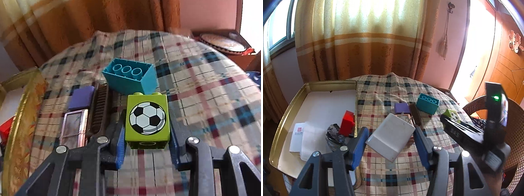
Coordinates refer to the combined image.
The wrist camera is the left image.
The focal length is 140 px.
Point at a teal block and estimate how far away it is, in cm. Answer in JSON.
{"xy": [129, 78], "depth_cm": 16.0}
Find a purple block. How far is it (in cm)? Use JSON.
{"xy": [81, 97], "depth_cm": 18.9}
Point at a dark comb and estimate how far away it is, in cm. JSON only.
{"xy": [99, 107], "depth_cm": 17.4}
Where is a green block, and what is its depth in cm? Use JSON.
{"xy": [147, 120], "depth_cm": 9.6}
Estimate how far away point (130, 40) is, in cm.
29.5
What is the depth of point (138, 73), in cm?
16.4
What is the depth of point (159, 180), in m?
0.108
